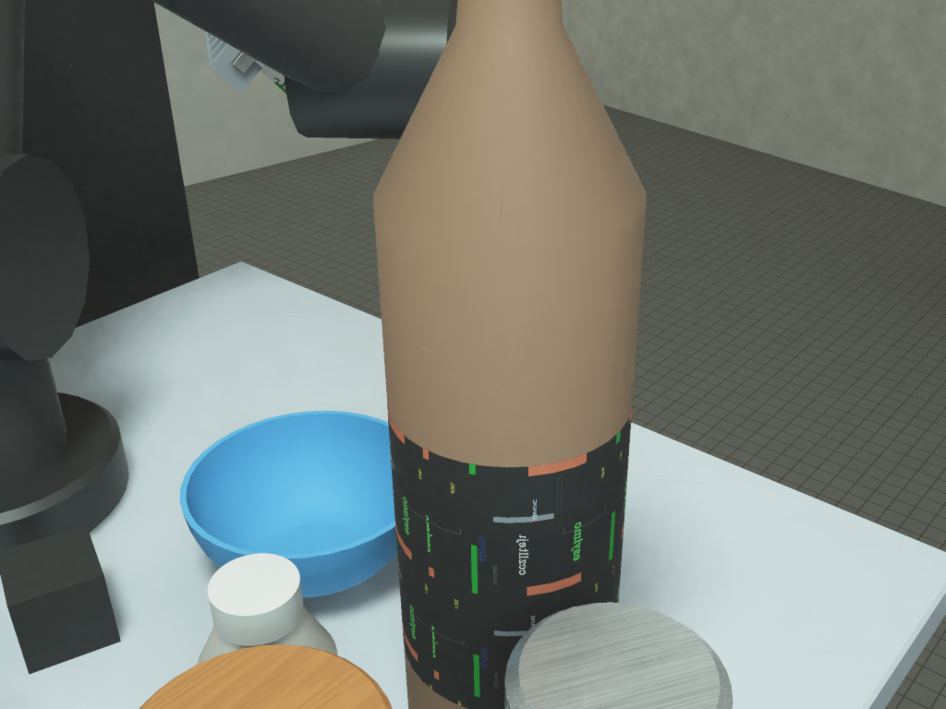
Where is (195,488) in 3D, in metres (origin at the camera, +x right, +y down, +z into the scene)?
(-0.138, 0.067, 0.511)

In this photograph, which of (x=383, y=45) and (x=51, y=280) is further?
(x=383, y=45)

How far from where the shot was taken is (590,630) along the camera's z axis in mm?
313

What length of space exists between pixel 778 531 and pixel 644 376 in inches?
70.73

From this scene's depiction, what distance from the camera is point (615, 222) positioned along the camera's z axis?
11.98 inches

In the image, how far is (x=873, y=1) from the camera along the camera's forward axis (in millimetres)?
3161

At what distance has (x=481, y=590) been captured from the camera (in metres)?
0.359

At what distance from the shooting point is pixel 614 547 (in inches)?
14.81

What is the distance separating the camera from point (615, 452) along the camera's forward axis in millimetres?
351

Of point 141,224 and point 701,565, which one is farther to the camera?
point 141,224

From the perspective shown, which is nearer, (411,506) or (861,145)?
(411,506)

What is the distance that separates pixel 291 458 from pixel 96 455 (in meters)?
0.104

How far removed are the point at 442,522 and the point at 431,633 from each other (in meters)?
0.057

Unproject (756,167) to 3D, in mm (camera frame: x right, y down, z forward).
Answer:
(976, -645, 3531)

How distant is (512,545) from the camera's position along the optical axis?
0.347 m

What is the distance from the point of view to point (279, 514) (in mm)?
549

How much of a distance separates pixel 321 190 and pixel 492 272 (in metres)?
3.193
